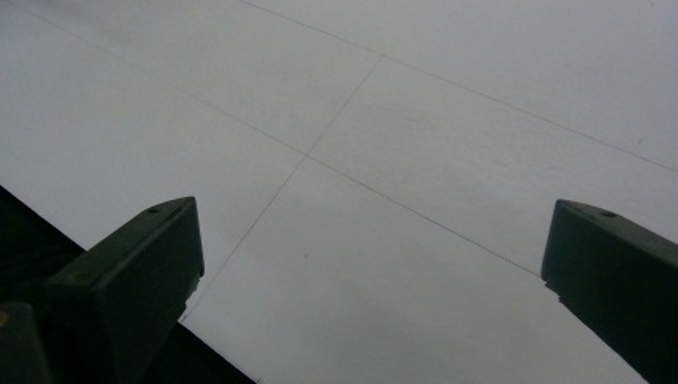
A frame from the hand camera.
<question>checking depth order, the spot at pixel (358, 232) or the spot at pixel (387, 16) nearer the camera?</question>
<answer>the spot at pixel (358, 232)</answer>
<question>Which is the far one, the spot at pixel (338, 304) or the spot at pixel (546, 136)?</question>
<answer>the spot at pixel (546, 136)</answer>
<question>How far is the spot at pixel (98, 69) from where the picture was taken? Measure in centimetres.</question>
<answer>24.4 cm</answer>
<question>How far away does the spot at pixel (315, 288) sit from the point where this was shot? Measure in centimetres.</question>
<answer>17.2 cm</answer>
<question>How far does the spot at pixel (546, 136) sit from the spot at pixel (387, 16)? Measure in centimetres.</question>
<answer>13.8 cm</answer>
<question>Depth estimate for the spot at pixel (45, 242), please. Measure in centimetres.</question>
<answer>18.9 cm</answer>
